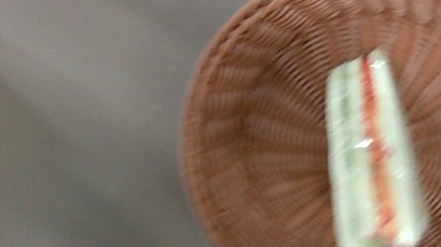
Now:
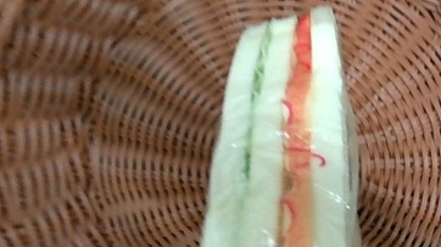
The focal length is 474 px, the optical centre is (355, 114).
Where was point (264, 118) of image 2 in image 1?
[352, 133]
